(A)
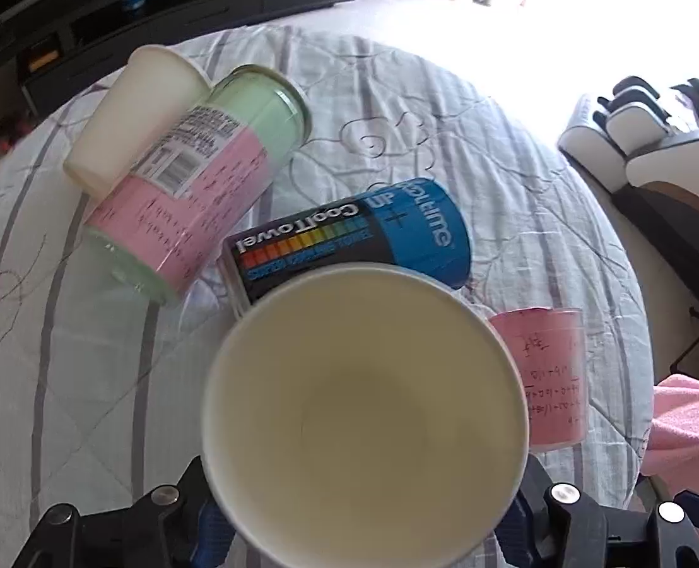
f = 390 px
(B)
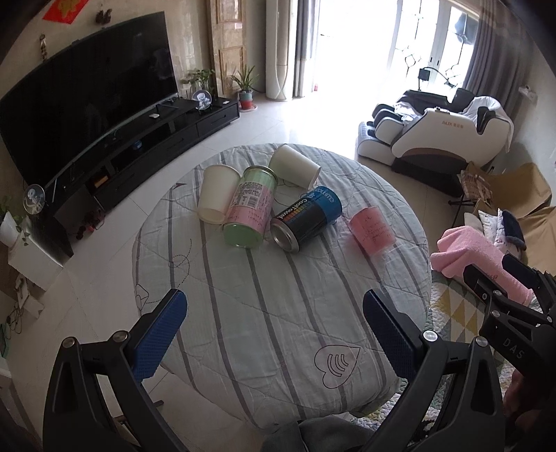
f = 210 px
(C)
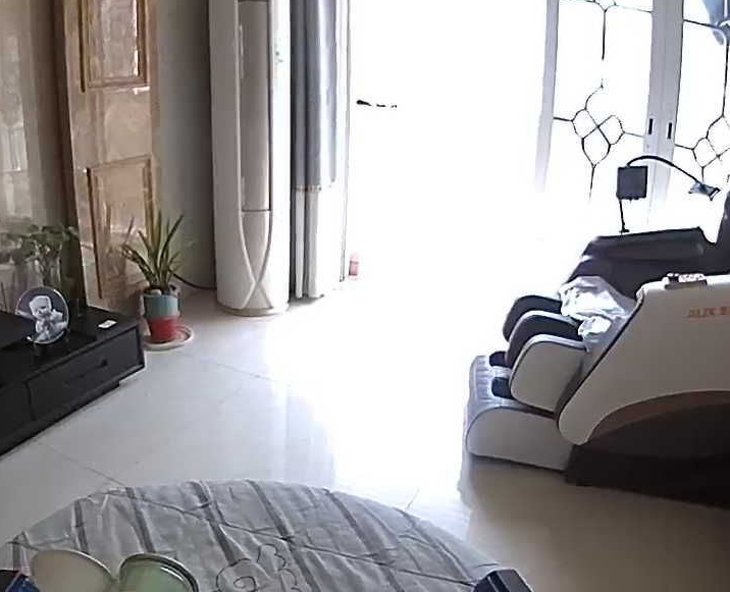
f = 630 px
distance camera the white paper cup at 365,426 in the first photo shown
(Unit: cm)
8.9 cm.
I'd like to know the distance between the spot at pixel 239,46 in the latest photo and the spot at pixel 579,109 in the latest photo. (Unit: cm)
149.8 cm.
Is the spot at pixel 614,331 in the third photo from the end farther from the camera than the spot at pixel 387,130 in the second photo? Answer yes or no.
No.
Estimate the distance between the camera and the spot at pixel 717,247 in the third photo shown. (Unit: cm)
206.8 cm.
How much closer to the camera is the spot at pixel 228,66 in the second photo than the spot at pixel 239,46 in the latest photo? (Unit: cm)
75.9 cm.
